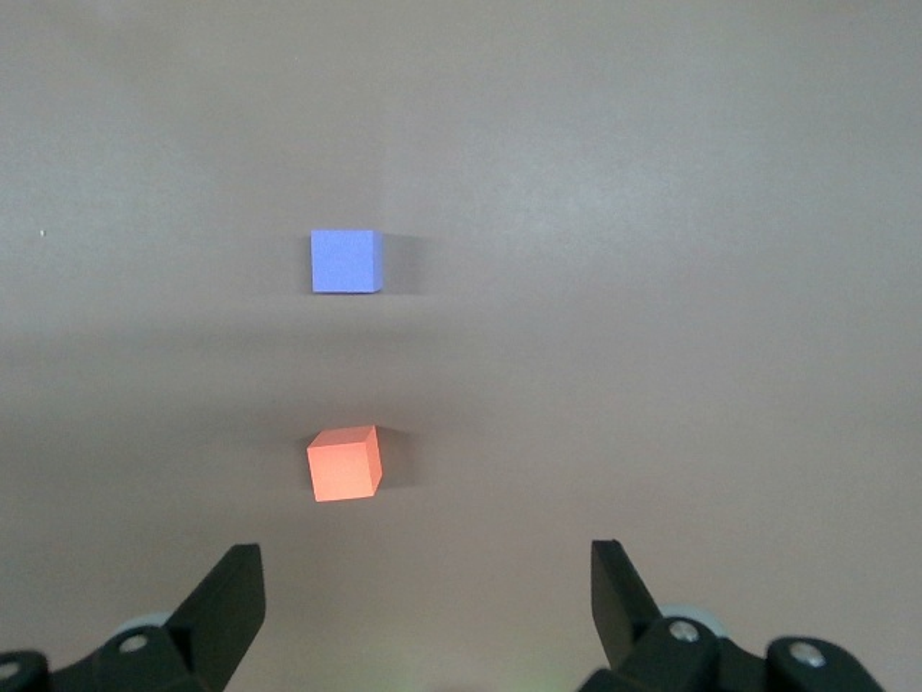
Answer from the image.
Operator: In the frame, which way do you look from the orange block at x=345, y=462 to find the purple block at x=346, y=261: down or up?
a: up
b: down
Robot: a: up
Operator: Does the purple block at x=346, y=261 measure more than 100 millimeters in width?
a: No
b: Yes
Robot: a: No
